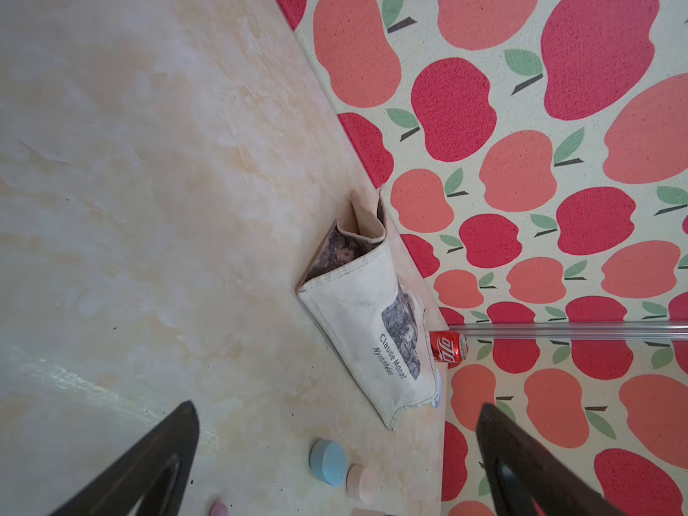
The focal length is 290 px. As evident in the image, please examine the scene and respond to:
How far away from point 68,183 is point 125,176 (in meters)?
0.039

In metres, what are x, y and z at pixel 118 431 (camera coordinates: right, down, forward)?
(-0.169, 0.121, 0.214)

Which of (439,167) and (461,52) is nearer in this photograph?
(461,52)

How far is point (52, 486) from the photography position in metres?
0.183

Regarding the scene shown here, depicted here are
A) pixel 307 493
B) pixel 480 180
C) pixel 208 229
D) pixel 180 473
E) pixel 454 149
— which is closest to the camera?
pixel 180 473

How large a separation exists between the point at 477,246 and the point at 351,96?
1.558ft

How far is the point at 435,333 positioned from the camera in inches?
26.24

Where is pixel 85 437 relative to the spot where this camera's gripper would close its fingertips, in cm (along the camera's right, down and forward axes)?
(-17.8, 6.8, 10.2)

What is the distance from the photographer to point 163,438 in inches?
3.04

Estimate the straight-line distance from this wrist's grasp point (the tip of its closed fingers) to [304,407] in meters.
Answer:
0.316

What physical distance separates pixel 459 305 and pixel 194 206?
2.885 ft

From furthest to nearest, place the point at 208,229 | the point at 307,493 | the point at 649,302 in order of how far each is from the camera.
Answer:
the point at 649,302 > the point at 307,493 > the point at 208,229

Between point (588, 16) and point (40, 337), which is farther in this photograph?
point (588, 16)

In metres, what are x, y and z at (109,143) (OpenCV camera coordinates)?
(-0.192, -0.088, 0.230)

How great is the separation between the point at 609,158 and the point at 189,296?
723 mm

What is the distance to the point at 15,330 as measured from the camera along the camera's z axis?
0.177 meters

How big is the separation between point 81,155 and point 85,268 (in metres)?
0.082

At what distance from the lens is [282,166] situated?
1.312ft

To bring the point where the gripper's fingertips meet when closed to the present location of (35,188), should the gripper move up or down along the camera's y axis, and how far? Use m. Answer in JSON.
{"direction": "up", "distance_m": 0.094}

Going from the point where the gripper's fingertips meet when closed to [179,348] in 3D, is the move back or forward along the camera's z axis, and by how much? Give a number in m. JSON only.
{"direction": "forward", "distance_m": 0.161}

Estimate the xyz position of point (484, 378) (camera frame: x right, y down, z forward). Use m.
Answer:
(0.442, 0.352, 0.925)

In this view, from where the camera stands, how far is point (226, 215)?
1.034ft

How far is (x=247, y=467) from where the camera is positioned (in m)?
0.299

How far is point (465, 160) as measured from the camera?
0.603 m

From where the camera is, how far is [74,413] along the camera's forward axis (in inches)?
7.70

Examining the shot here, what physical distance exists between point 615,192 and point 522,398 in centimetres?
56.1

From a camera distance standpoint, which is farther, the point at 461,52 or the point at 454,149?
the point at 454,149
